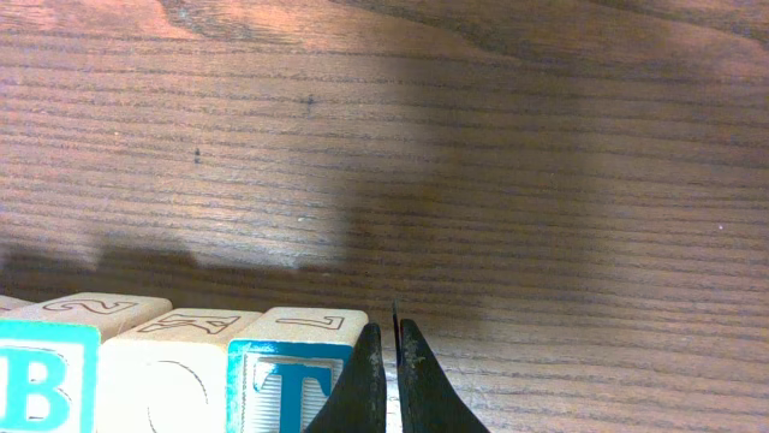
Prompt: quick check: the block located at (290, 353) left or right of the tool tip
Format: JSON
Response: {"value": "left"}

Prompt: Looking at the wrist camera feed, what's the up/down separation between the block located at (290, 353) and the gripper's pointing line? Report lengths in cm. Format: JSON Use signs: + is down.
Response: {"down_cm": -0.8}

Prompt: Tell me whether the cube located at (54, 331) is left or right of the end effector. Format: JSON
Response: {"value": "left"}

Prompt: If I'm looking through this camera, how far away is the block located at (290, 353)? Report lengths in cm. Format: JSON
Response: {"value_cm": 8.5}

